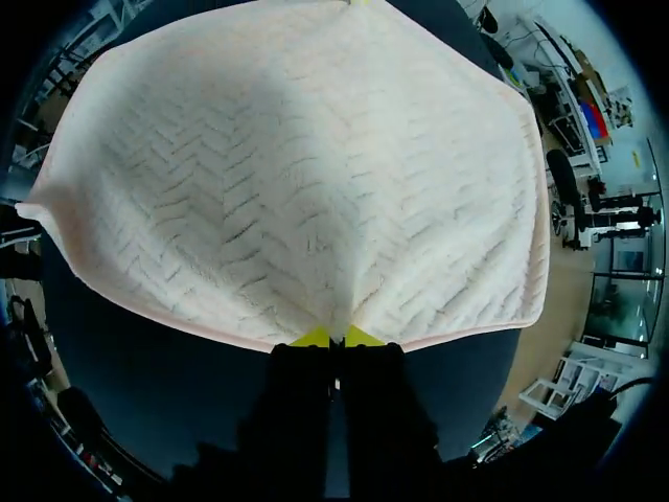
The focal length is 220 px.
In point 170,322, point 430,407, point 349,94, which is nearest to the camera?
point 170,322

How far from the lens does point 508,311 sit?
19.1cm

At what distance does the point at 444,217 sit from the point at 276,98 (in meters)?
0.17

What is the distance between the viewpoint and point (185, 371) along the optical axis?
128 mm

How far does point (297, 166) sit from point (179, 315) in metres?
0.14

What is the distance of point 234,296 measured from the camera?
121mm

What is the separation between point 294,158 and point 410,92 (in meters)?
0.14

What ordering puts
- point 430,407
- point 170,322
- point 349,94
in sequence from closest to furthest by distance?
1. point 170,322
2. point 349,94
3. point 430,407

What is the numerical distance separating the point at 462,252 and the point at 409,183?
0.08 metres

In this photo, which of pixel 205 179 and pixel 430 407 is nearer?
pixel 205 179

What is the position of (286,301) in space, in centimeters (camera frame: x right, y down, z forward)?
(-3.1, 3.1, 12.5)

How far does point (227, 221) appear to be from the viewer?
0.13 m

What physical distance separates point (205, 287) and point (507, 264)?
0.28m

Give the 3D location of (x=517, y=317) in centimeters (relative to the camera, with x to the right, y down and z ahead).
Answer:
(21.7, 8.4, 19.3)

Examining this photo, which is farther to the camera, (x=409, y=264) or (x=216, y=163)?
(x=409, y=264)

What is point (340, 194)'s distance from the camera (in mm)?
151

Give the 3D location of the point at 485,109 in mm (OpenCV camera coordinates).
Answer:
(183, -175, 189)

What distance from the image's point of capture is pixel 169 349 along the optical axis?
125 millimetres

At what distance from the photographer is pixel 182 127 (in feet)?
0.41

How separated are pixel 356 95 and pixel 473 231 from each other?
0.527 ft

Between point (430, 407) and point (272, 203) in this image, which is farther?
point (430, 407)

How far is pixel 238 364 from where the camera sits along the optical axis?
13.9 cm

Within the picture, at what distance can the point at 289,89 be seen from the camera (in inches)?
5.60
